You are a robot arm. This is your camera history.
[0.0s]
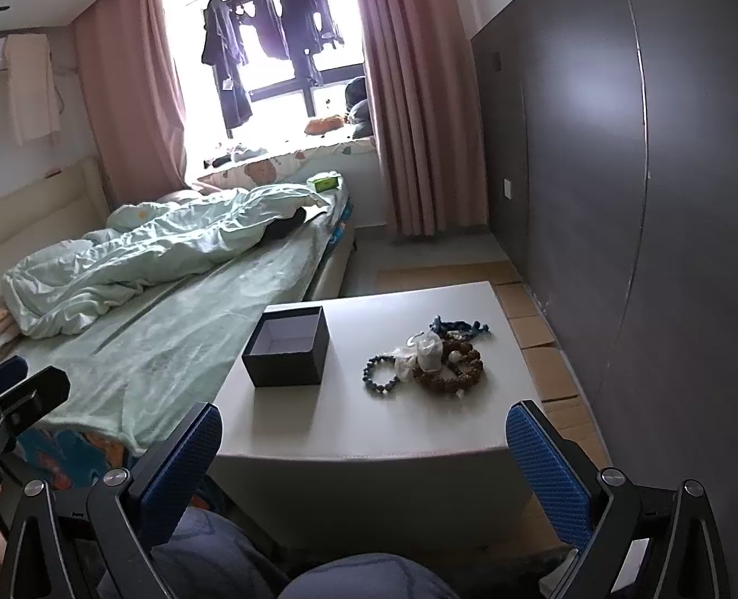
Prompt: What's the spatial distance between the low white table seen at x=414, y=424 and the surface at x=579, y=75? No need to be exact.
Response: Looks like 88 cm.

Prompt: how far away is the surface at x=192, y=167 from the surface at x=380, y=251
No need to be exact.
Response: Around 137 cm, point to point.

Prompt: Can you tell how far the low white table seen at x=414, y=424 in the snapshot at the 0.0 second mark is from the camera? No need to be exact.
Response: It's 36 cm away.

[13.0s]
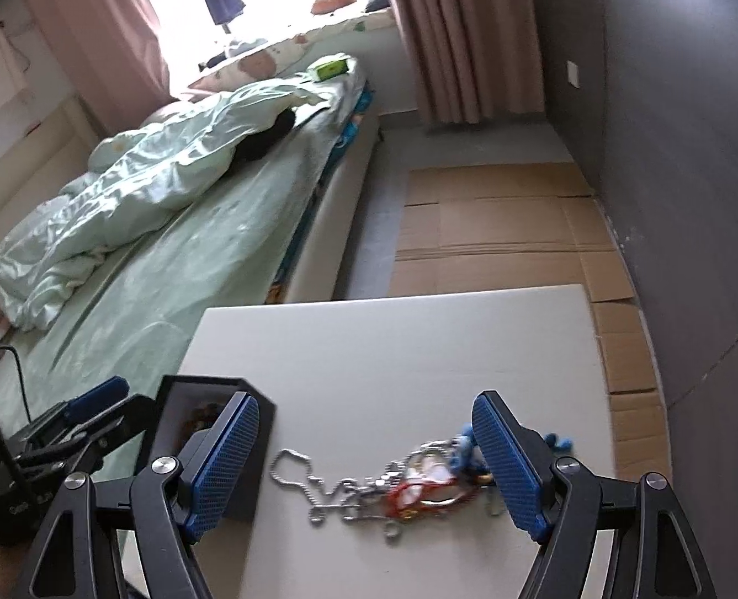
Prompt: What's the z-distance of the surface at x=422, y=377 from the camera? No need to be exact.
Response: Its depth is about 27 cm.

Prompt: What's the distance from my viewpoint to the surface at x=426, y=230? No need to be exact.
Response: The camera is 105 cm from the surface at x=426, y=230.

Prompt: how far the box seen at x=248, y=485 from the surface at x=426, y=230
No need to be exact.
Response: Straight line: 93 cm.

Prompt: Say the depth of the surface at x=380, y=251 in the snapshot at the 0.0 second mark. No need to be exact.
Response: 193 cm from the camera.

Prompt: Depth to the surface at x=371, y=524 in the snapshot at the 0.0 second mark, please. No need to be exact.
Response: I'd say 42 cm.

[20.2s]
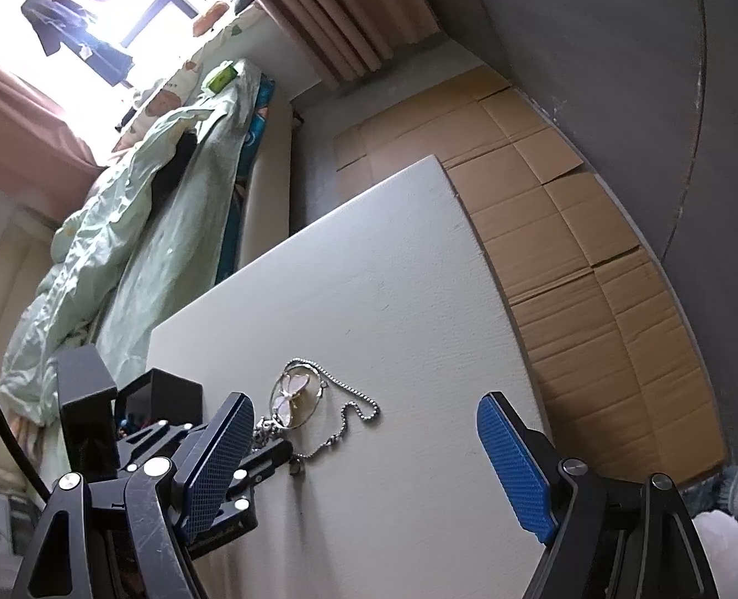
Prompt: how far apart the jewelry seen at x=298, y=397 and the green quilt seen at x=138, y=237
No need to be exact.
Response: Estimated: 68 cm.

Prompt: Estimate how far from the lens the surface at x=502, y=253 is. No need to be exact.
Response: 68 cm or so.

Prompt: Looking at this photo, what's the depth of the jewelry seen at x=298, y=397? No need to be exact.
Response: Its depth is about 23 cm.

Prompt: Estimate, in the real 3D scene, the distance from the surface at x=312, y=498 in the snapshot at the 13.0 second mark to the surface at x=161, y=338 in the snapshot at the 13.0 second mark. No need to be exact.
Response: It's about 31 cm.

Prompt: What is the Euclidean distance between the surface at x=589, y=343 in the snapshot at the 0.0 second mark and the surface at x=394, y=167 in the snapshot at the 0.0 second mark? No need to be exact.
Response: The distance is about 135 cm.

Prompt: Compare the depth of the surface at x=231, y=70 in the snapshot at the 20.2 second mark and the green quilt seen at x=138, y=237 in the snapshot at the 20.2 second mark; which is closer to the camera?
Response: The nearer one is the green quilt seen at x=138, y=237 in the snapshot at the 20.2 second mark.

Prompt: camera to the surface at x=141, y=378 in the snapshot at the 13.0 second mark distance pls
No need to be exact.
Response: That's 37 cm.

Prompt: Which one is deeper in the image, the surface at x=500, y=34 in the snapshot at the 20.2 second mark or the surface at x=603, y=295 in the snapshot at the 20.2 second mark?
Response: Farther: the surface at x=500, y=34 in the snapshot at the 20.2 second mark

